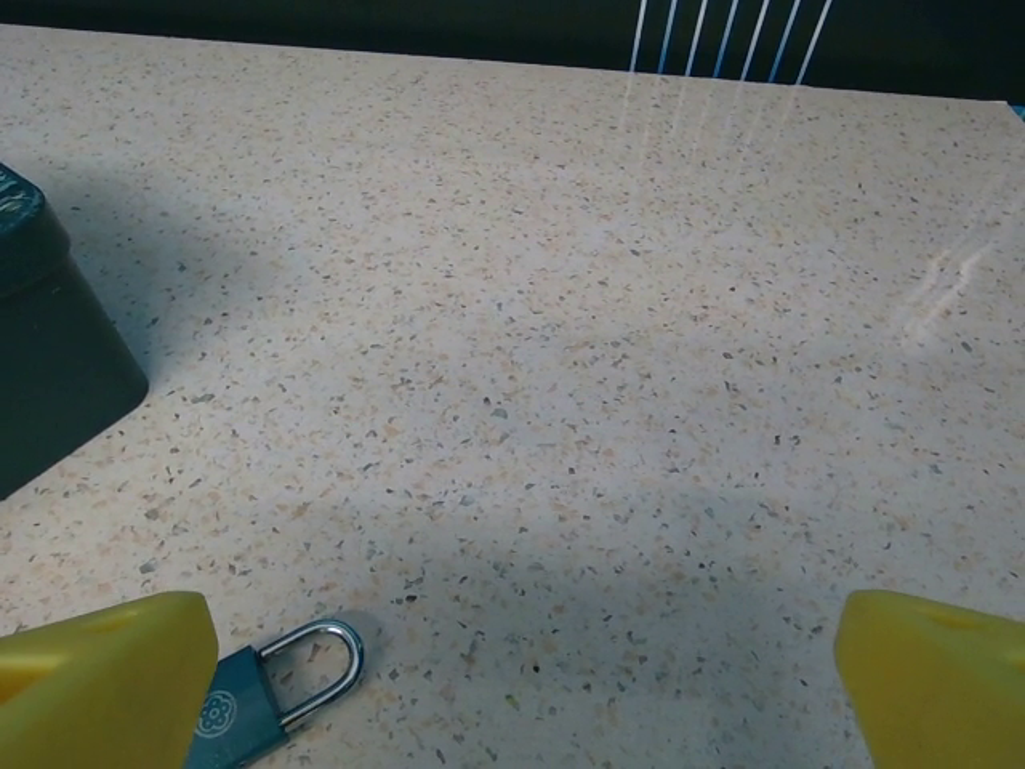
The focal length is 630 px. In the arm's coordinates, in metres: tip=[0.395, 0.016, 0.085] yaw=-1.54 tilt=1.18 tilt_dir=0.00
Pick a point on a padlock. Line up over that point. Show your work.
Padlock: at (265, 697)
Going straight down, the gripper lands at: (504, 744)
Gap right in the picture ≈ -0.056 m
Gap up in the picture ≈ 0.007 m
Picture right, in the arm's axes = (cos(yaw), sin(yaw)) = (cos(-1.54), sin(-1.54)) = (0.031, -1.000)
Picture up, in the arm's axes = (-sin(yaw), cos(yaw)) = (1.000, 0.031)
Move = gap right × picture right + gap up × picture up = -0.056 × (0.031, -1.000) + 0.007 × (1.000, 0.031) = (0.005, 0.056) m
New position = tip + move = (0.395, 0.016) + (0.005, 0.056) = (0.400, 0.072) m
Length of the move = √(0.005² + 0.056²) = 0.056 m
Lined up already (within 0.02 m)? 0.056 ≥ 0.02, so no
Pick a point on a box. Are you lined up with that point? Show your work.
Box: at (48, 343)
Going straight down, the gripper lands at: (504, 744)
Gap right in the picture ≈ -0.129 m
Gap up in the picture ≈ 0.089 m
Picture right, in the arm's axes = (cos(yaw), sin(yaw)) = (cos(-1.54), sin(-1.54)) = (0.031, -1.000)
Picture up, in the arm's axes = (-sin(yaw), cos(yaw)) = (1.000, 0.031)
Move = gap right × picture right + gap up × picture up = -0.129 × (0.031, -1.000) + 0.089 × (1.000, 0.031) = (0.085, 0.132) m
New position = tip + move = (0.395, 0.016) + (0.085, 0.132) = (0.480, 0.148) m
Length of the move = √(0.085² + 0.132²) = 0.157 m
Lined up (within 0.02 m)? 0.157 ≥ 0.02, so no
